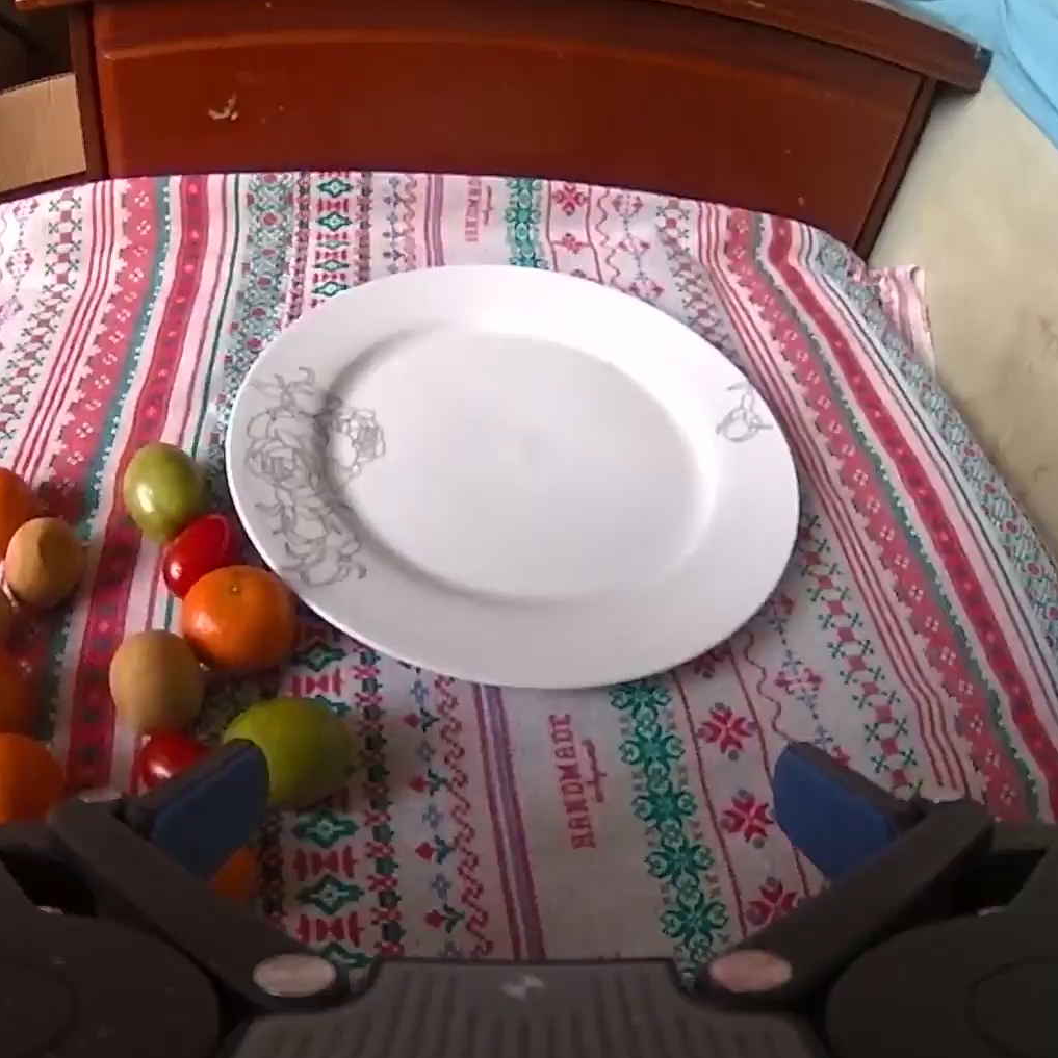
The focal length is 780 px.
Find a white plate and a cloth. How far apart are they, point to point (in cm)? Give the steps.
White plate: at (511, 479), depth ≈ 27.4 cm
Cloth: at (72, 328), depth ≈ 29.8 cm
Offset across the image ≈ 21.5 cm
Depth offset = 29.8 − 27.4 = 2.4 cm
Straight-line distance = √(offset across the image² + depth offset²) = √(21.5² + 2.4²) = 21.6 cm
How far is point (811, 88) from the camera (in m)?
0.336
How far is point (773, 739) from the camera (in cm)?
22.8
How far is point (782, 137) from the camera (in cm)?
36.2
